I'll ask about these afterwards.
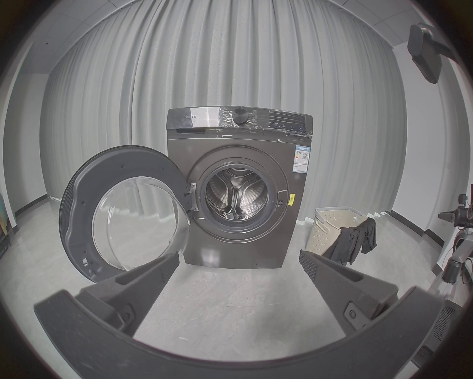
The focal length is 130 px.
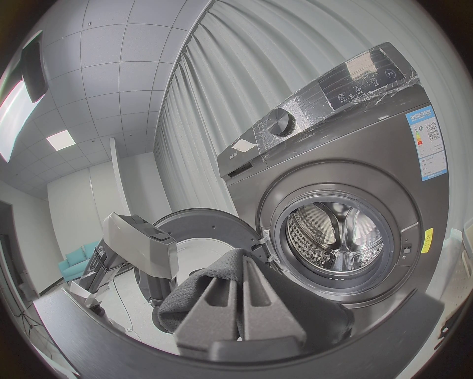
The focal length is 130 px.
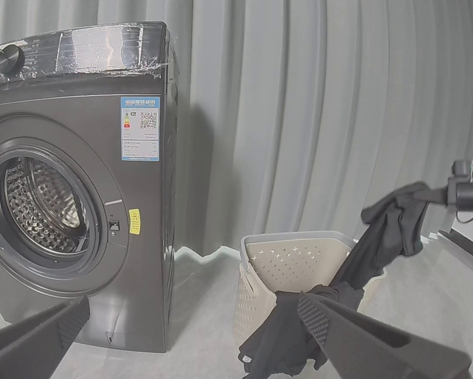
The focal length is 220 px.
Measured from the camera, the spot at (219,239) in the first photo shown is 610 mm away.
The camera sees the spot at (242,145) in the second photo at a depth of 363 mm.
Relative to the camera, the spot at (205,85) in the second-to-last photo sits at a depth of 1121 mm.
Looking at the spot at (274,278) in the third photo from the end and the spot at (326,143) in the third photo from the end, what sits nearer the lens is the spot at (274,278) in the third photo from the end.
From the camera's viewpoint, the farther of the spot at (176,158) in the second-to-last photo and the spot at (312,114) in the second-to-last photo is the spot at (176,158) in the second-to-last photo.
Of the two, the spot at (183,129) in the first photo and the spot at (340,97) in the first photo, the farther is the spot at (340,97) in the first photo.
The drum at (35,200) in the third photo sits 474 mm from the camera.
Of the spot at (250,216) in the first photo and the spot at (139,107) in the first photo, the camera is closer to the spot at (250,216) in the first photo.
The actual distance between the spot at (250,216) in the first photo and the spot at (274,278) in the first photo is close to 418 mm.
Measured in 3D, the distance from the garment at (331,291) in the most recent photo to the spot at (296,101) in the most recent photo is 780 mm.
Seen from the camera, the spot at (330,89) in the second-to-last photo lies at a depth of 159 mm.
